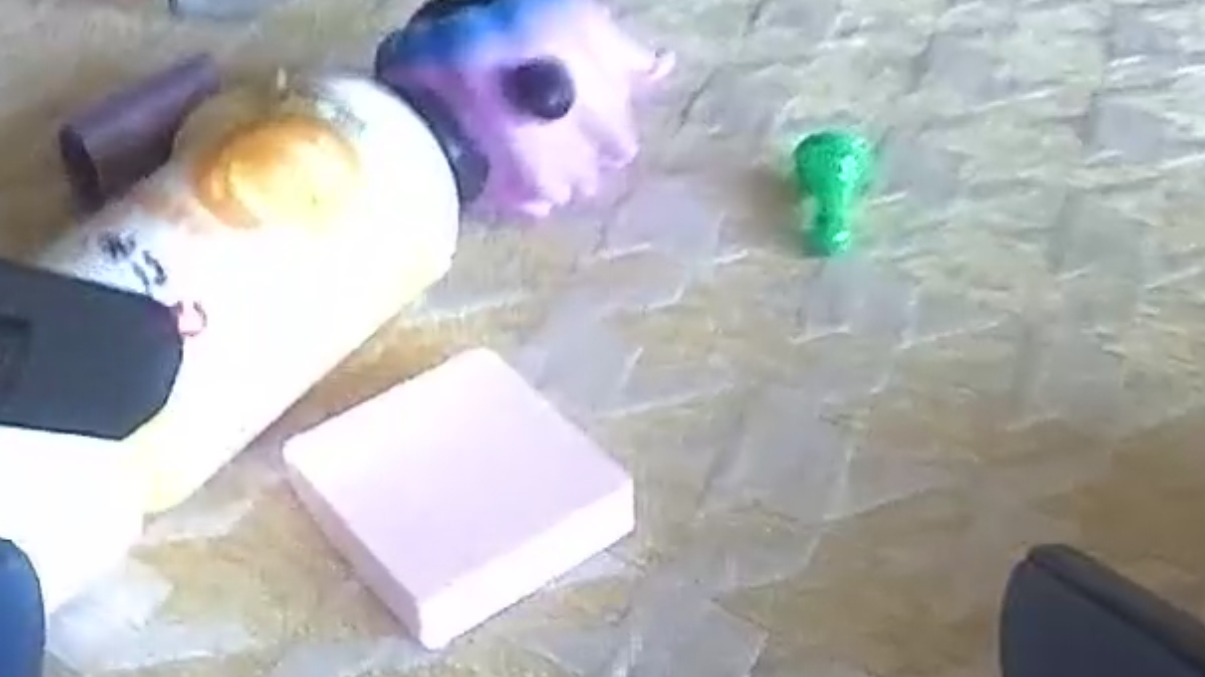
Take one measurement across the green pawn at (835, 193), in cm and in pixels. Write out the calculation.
True span ~ 2.5 cm
Edge pixels: (835, 130), (835, 253)
Span in pixels = 253 - 130 = 123 px
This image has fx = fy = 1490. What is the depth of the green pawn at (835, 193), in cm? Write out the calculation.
Depth = focal length * true span / span in pixels = 1490 * 2.5 / 123 = 30.3 cm
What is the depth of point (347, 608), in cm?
22.5
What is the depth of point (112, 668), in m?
0.212
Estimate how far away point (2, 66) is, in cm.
34.9
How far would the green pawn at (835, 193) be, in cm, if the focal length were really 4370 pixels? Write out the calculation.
Depth = focal length * true span / span in pixels = 4370 * 2.5 / 123 = 88.8 cm
